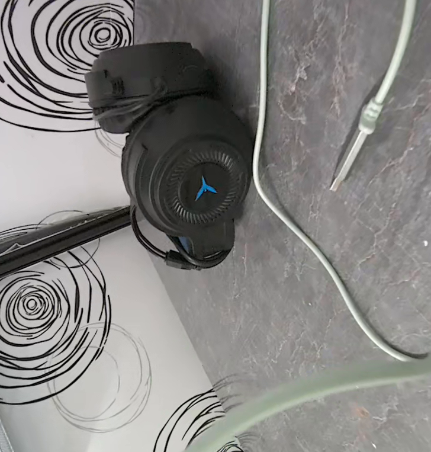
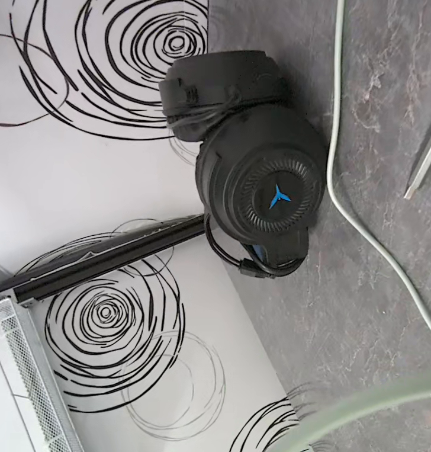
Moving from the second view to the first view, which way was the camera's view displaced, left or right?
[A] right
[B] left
A
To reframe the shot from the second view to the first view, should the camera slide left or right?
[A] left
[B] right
B
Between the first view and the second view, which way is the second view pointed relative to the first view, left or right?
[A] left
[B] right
A
